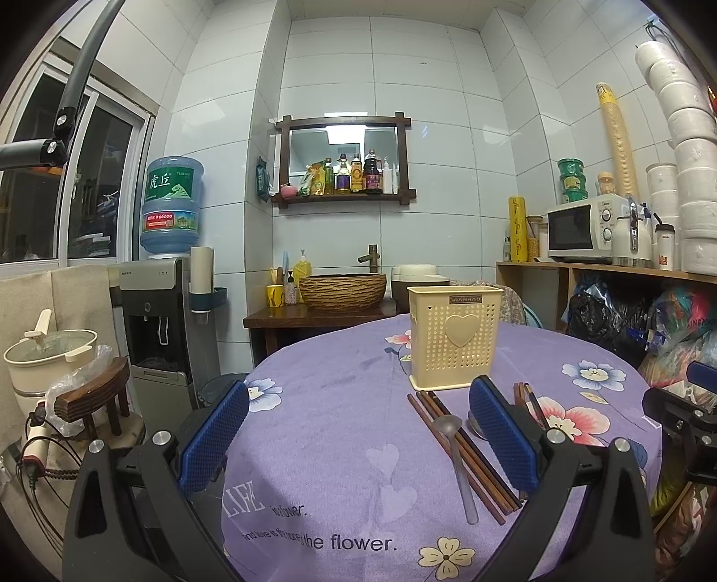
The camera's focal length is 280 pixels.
How far does the camera sit from the microwave at (x=583, y=230), in millimetres? Number only. 825
How far into the scene is the spoon at (x=455, y=457), counting from the camera, in millimetres? Number only. 238
What's the z-distance of the cream perforated utensil holder at (x=454, y=343) from the camera, in millimetres? Number only. 387
how far is it the sink counter at (x=323, y=308) to the cream perforated utensil holder at (x=454, y=343)
I need it in millimetres. Number only. 767
Estimate how far from the lens the sink counter at (x=323, y=308) is. I need it in millimetres. Number only. 1099
